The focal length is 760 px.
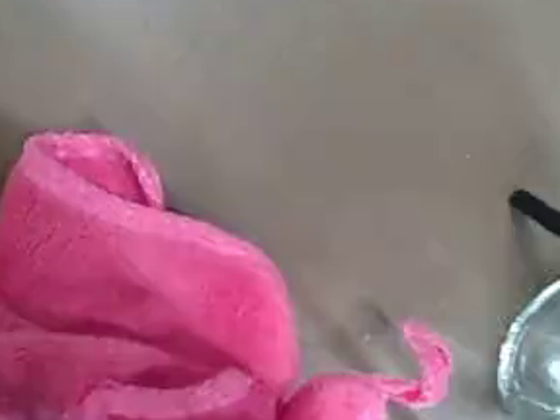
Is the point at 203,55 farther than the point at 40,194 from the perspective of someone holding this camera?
Yes

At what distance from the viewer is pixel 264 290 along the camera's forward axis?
0.156m

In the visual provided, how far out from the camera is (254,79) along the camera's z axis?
0.177m

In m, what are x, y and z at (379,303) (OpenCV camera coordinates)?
(0.027, 0.026, 0.212)

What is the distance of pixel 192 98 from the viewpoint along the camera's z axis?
0.568 feet

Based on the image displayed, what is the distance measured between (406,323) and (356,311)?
1.8cm

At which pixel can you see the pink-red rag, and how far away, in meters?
(131, 315), 0.153 meters

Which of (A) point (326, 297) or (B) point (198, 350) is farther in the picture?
(A) point (326, 297)

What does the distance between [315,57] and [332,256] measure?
0.052 meters

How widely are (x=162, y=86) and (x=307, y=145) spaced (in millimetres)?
39

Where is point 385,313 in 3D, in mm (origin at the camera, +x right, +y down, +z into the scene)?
(29, 29, 214)

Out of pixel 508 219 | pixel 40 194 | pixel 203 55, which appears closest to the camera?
pixel 40 194

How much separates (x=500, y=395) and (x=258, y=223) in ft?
0.346

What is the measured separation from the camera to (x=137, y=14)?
163 mm

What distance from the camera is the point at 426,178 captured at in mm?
205

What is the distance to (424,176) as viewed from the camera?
0.671ft

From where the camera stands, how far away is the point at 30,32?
15.5cm

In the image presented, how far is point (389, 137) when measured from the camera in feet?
0.645
